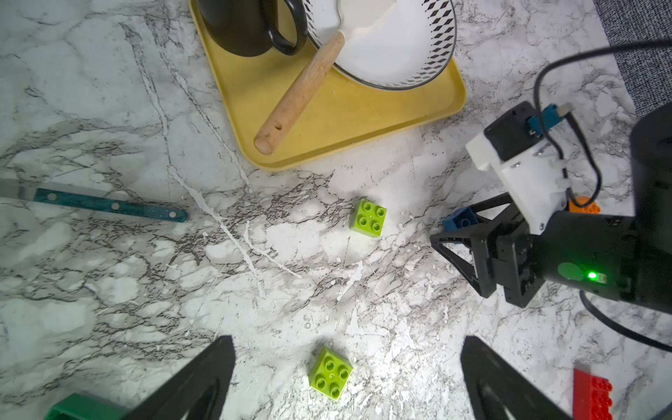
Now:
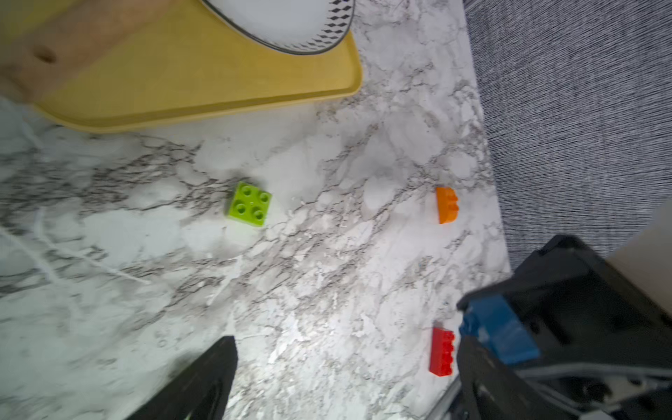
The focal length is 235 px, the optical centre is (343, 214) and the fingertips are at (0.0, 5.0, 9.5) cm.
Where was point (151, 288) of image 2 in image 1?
[301, 281]
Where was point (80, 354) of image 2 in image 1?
[262, 322]
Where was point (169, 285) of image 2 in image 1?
[312, 280]
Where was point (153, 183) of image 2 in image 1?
[303, 204]
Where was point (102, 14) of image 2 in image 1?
[297, 96]
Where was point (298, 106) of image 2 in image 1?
[404, 132]
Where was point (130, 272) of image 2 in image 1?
[289, 267]
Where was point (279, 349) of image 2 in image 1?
[393, 352]
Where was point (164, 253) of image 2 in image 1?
[310, 255]
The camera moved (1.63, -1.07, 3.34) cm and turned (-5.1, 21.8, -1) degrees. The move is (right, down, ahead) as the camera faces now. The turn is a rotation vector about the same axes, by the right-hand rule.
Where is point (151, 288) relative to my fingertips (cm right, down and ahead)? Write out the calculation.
In image 1: (301, 281)
Lens distortion: small
Corrected for the turn = (301, 281) rotated by (5.1, -21.8, 1) degrees = (198, 266)
Disparity in x = 198 - 151 = 47 px
Pixels from centre = 198 - 343 = -145 px
Depth = (focal length × move right - pixels from centre × move ahead) / disparity = (235 × 1.63 - (-145) × 3.34) / 47 = (383.05 - (-484.3)) / 47 = 867.35 / 47 = 18.5 cm
Right of the camera ≈ -15.2 cm
Down from the camera ≈ 5.4 cm
Offset = (right, down, depth) - fingertips = (-15.2, 5.4, 18.5) - (0.0, 5.0, 9.5) = (-15.2, 0.4, 9.0) cm
Would the fingertips close on that exact spot? no
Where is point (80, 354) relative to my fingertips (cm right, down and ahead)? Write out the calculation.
In image 1: (262, 322)
Lens distortion: small
Corrected for the turn = (262, 322) rotated by (5.1, -21.8, 1) degrees = (144, 317)
Disparity in x = 144 - 80 = 64 px
Pixels from centre = 144 - 343 = -199 px
Depth = (focal length × move right - pixels from centre × move ahead) / disparity = (235 × 1.63 - (-199) × 3.34) / 64 = (383.05 - (-664.66)) / 64 = 1047.71 / 64 = 16.4 cm
Right of the camera ≈ -18.4 cm
Down from the camera ≈ 9.1 cm
Offset = (right, down, depth) - fingertips = (-18.4, 9.1, 16.4) - (0.0, 5.0, 9.5) = (-18.4, 4.1, 6.9) cm
Would the fingertips close on that exact spot? no
